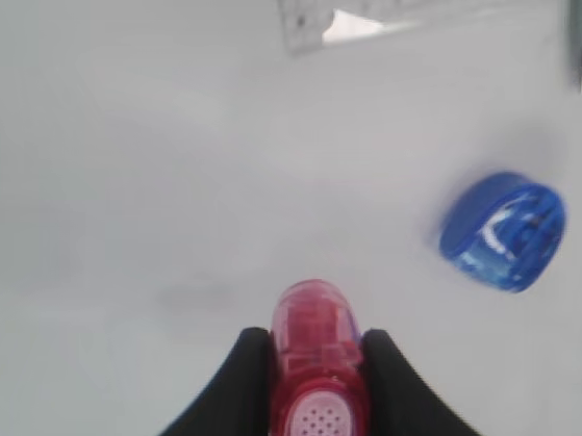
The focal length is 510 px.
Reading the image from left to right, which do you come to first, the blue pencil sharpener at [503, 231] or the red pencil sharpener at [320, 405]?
the red pencil sharpener
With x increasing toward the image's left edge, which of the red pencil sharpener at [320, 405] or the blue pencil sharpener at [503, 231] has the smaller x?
the blue pencil sharpener
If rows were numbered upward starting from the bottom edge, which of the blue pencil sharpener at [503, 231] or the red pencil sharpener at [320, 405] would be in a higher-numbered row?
the blue pencil sharpener
